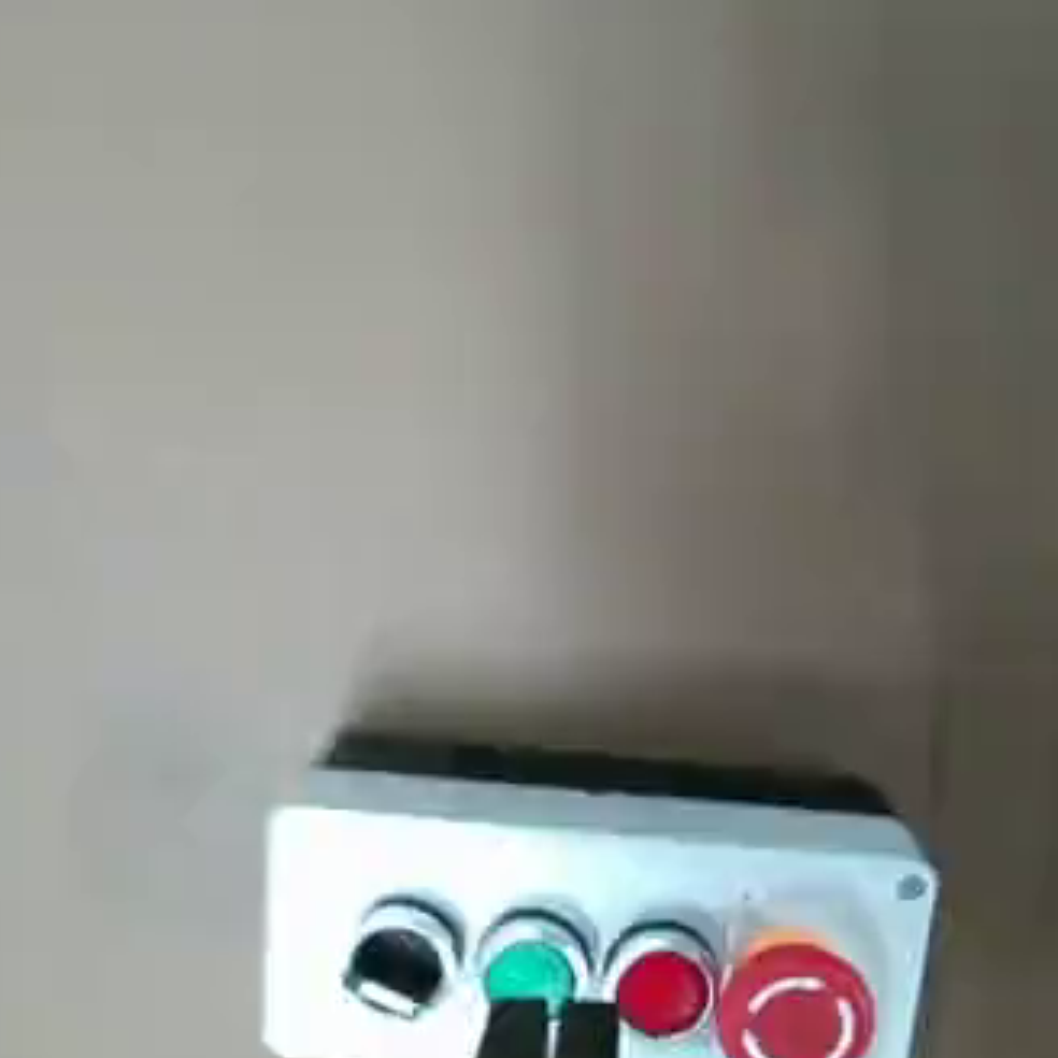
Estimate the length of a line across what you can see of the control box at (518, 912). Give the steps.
True span ≈ 17.0 cm
Edges: (266, 892), (925, 946)
Apparent span = sqrt((925 - 266)^2 + (946 - 892)^2) = 661 px
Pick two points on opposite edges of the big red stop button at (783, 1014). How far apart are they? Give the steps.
True span ≈ 3.7 cm
Edges: (720, 1014), (872, 1014)
Apparent span = 872 - 720 = 152 px
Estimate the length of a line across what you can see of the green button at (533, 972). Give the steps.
True span ≈ 2.2 cm
Edges: (489, 966), (575, 979)
Apparent span = sqrt((575 - 489)^2 + (979 - 966)^2) = 87 px
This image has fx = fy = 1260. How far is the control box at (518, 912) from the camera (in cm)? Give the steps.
Distance = focal length * true span / apparent span = 1260 * 17.0 / 661 = 32.4 cm
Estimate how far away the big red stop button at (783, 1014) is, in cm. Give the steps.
Distance = focal length * true span / apparent span = 1260 * 3.7 / 152 = 30.7 cm
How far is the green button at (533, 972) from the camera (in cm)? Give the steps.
Distance = focal length * true span / apparent span = 1260 * 2.2 / 87 = 31.9 cm
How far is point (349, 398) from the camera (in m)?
0.355
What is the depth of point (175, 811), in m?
0.383
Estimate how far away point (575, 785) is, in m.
0.370
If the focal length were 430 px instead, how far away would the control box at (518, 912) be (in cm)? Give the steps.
Distance = focal length * true span / apparent span = 430 * 17.0 / 661 = 11.1 cm
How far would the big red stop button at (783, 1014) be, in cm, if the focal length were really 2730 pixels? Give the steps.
Distance = focal length * true span / apparent span = 2730 * 3.7 / 152 = 66.5 cm
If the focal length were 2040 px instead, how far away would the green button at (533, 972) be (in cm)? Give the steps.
Distance = focal length * true span / apparent span = 2040 * 2.2 / 87 = 51.6 cm
